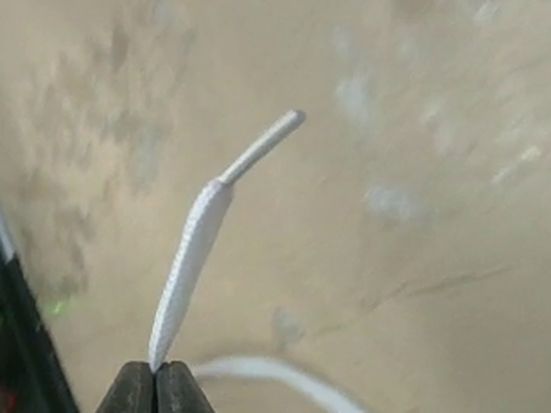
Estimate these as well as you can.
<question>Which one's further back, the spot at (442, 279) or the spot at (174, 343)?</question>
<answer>The spot at (174, 343) is the more distant one.</answer>
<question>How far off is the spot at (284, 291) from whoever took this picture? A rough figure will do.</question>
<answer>Maybe 0.30m.</answer>
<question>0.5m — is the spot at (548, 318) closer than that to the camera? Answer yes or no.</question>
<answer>Yes.</answer>
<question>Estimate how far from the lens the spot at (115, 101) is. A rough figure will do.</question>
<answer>Roughly 0.37m from the viewpoint.</answer>
